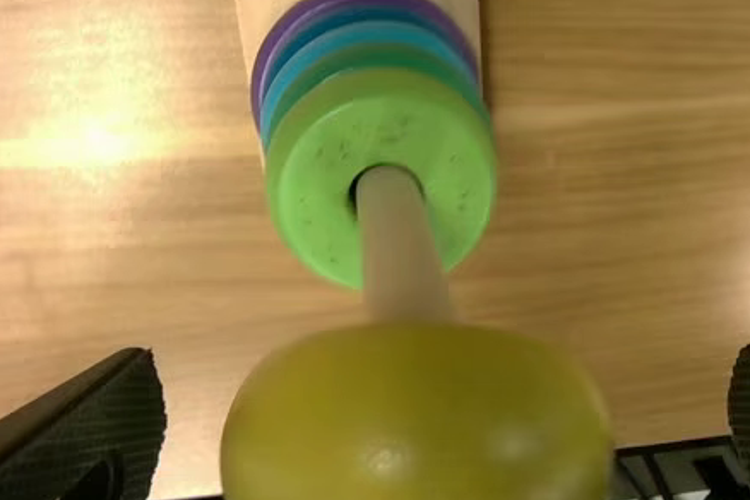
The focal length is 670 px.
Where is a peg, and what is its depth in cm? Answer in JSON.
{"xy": [401, 244], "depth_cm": 11.9}
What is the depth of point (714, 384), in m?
0.34
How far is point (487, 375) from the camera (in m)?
0.08
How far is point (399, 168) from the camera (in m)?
0.15
